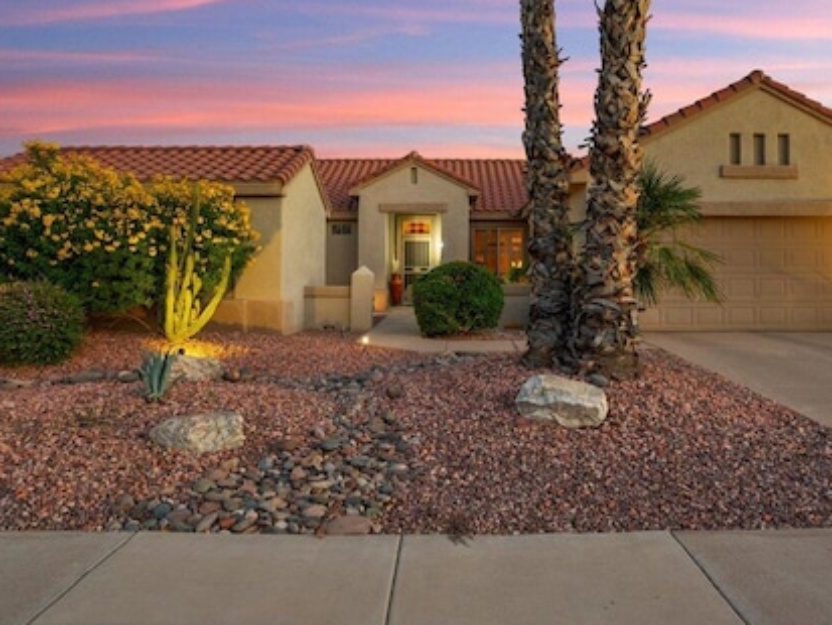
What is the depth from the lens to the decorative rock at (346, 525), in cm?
483.6
